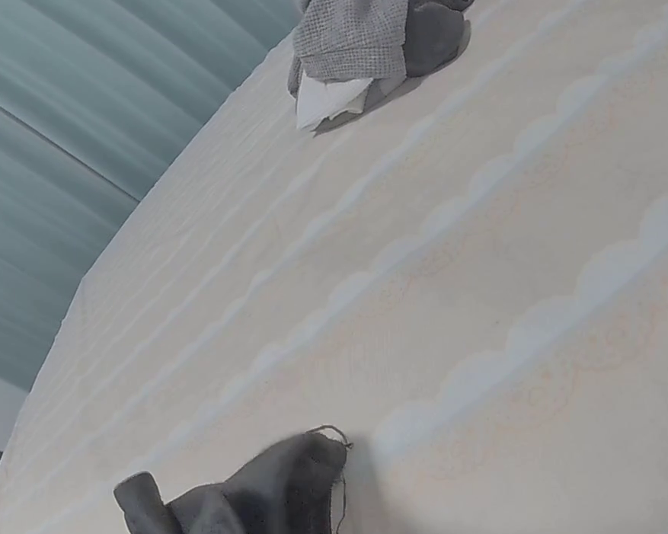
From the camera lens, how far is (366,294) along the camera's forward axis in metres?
0.188

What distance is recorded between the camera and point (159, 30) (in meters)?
1.225

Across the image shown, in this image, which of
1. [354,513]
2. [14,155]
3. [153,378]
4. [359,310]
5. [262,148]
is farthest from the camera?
[14,155]

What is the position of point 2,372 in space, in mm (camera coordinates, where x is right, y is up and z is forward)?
(-2031, -575, 1829)

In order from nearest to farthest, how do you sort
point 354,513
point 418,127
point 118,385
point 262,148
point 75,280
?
point 354,513 → point 418,127 → point 118,385 → point 262,148 → point 75,280

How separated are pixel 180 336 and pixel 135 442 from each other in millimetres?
97

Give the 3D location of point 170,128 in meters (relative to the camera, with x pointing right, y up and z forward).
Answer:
(-0.596, 0.548, 1.413)

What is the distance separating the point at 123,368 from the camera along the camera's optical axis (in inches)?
14.39

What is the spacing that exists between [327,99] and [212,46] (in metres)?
1.247

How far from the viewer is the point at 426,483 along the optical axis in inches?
4.44

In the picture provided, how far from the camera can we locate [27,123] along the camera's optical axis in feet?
4.057

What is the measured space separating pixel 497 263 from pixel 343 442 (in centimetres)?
8.9

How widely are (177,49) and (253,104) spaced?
82.1cm

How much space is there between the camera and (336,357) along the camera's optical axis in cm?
17.5

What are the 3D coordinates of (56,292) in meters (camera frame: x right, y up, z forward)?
(-1.362, -0.076, 1.656)

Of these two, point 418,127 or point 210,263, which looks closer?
point 418,127

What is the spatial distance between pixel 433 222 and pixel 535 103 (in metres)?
0.083

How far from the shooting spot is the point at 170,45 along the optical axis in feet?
4.141

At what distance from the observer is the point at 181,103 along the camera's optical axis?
1.377m

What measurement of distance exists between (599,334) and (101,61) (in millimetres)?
1619

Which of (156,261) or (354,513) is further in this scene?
(156,261)

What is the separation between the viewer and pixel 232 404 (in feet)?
0.668

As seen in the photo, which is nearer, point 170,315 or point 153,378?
point 153,378
